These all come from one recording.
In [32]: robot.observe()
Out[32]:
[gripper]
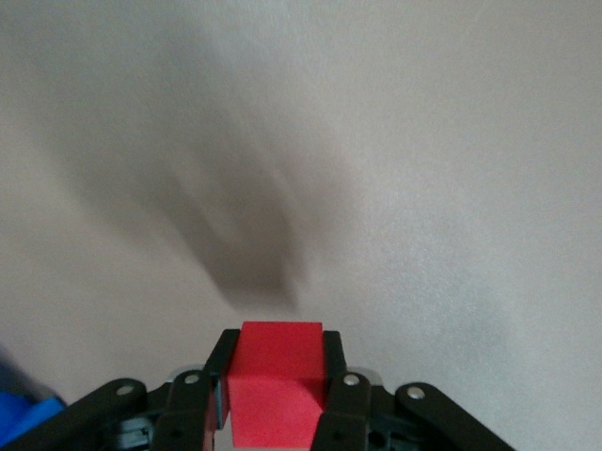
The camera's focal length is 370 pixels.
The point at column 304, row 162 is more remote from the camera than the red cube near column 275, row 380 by 54mm.
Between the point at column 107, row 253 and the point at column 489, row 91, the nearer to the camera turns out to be the point at column 489, row 91.
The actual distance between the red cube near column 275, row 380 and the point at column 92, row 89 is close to 155mm.
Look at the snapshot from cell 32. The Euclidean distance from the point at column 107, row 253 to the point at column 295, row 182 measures 109mm.
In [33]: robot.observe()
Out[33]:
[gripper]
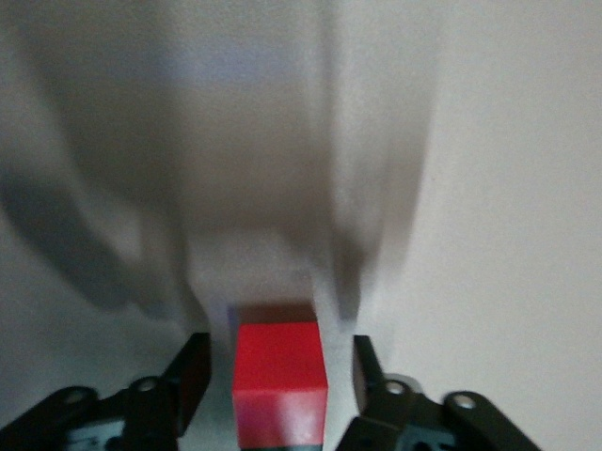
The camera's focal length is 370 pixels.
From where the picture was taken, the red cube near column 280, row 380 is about 128mm away.
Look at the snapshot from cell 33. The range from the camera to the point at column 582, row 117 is 127mm.
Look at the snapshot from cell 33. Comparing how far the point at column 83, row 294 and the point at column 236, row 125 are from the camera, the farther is the point at column 83, row 294.
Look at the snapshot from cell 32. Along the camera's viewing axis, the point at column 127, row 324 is 208mm out.
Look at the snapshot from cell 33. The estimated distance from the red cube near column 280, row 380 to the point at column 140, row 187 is 85mm.
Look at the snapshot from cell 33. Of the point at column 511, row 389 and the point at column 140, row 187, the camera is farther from the point at column 511, row 389.
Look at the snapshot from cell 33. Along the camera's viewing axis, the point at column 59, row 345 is 165mm out.
